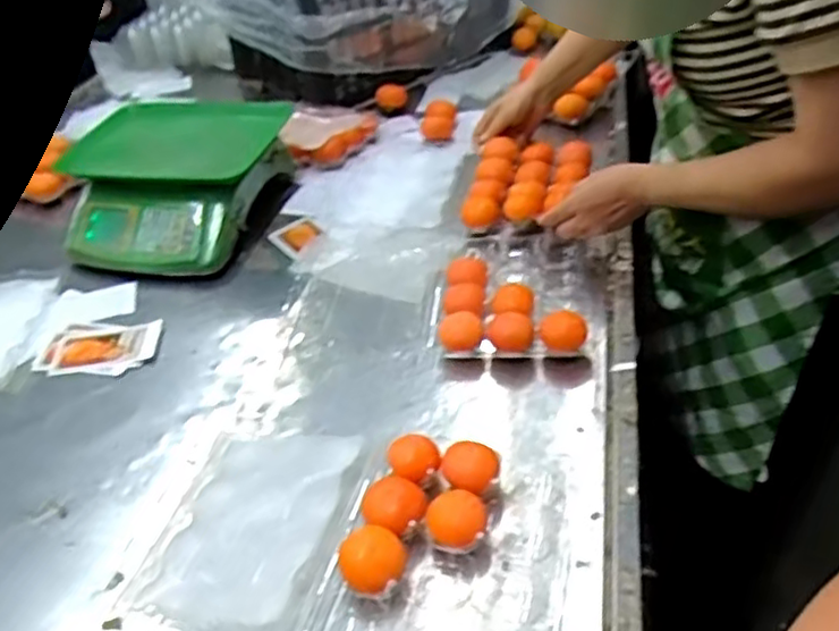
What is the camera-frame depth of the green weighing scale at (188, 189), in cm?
103.9
